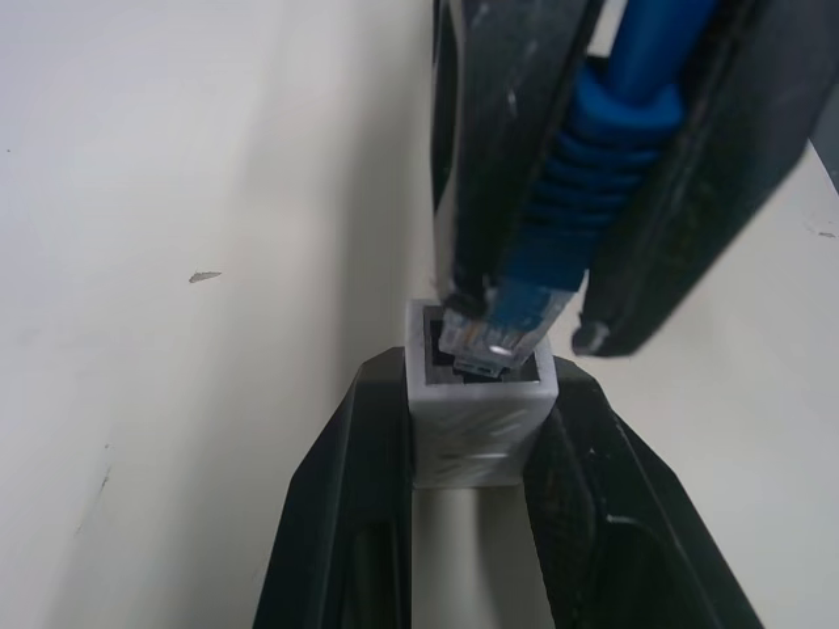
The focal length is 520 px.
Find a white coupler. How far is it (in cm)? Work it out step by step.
Position in the image: (480, 406)
Opposite edges: (408, 393), (557, 393)
Span in the image = 557 - 408 = 149 px
Real span ≈ 2.0 cm
Depth = focal length · real span / span in the image = 520 · 2.0 / 149 = 7.0 cm
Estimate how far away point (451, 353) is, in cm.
6.9
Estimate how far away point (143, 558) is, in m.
0.09
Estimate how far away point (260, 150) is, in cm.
15.4
